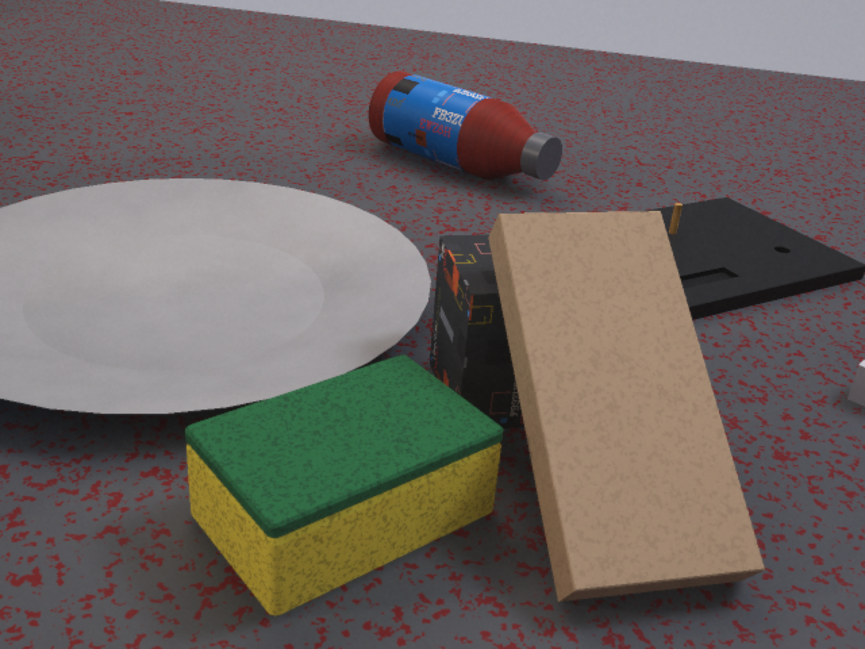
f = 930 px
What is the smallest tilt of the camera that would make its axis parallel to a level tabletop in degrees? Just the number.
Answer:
29
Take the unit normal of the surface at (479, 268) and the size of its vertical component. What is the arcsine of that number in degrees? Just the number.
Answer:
90
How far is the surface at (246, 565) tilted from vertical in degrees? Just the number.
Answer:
0
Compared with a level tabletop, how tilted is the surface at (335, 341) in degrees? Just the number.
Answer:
15
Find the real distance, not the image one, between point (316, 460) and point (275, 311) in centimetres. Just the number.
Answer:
17
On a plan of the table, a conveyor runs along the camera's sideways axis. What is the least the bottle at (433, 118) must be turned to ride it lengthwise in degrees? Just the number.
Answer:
42
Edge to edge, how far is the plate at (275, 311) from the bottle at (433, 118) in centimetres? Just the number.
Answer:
12
